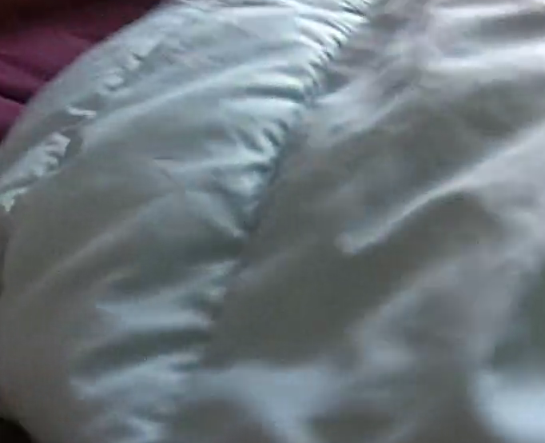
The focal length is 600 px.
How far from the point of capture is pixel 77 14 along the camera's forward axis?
23.8cm

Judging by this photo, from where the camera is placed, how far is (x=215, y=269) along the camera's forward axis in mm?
81

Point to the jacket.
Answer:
[344,201]

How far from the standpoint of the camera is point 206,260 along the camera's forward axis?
0.081 m

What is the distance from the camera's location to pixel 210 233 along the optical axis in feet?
0.270
